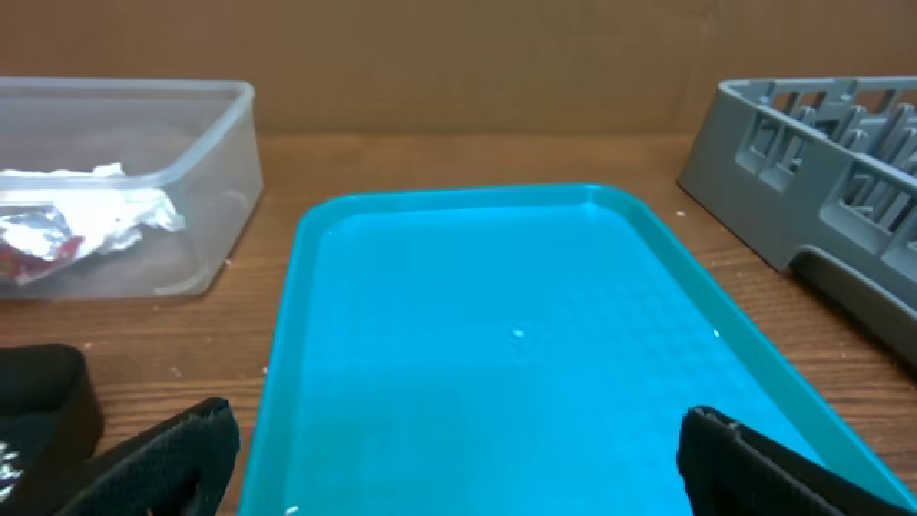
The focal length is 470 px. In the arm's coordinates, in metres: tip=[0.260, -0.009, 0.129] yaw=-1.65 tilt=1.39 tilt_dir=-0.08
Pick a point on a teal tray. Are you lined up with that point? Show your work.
Teal tray: at (510, 330)
Where the gripper would land, going straight down: below the picture
Offset right in the picture ≈ 0.039 m
Offset up in the picture ≈ 0.165 m
Picture right, in the arm's axes = (cos(yaw), sin(yaw)) = (cos(-1.65), sin(-1.65)) = (-0.079, -0.997)
Picture up, in the arm's axes = (-sin(yaw), cos(yaw)) = (0.997, -0.079)
Move = offset right * picture right + offset up * picture up = 0.039 * (-0.079, -0.997) + 0.165 * (0.997, -0.079) = (0.161, -0.052) m
New position = tip + move = (0.260, -0.009) + (0.161, -0.052) = (0.421, -0.061) m
Length of the move = sqrt(0.161^2 + (-0.052)^2) = 0.169 m
Lined up (within 0.02 m)? 0.169 >= 0.02, so no
